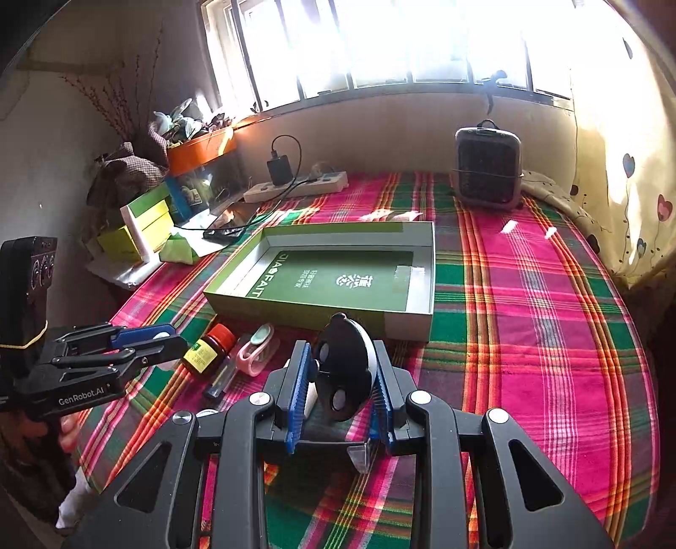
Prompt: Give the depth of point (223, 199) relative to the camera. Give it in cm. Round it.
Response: 70 cm

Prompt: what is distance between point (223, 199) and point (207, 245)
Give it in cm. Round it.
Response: 35 cm

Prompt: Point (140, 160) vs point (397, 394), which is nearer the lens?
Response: Point (397, 394)

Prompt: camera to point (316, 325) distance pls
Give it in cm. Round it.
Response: 24 cm

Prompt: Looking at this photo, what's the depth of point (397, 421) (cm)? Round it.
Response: 7 cm

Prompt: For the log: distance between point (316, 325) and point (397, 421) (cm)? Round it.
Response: 17 cm

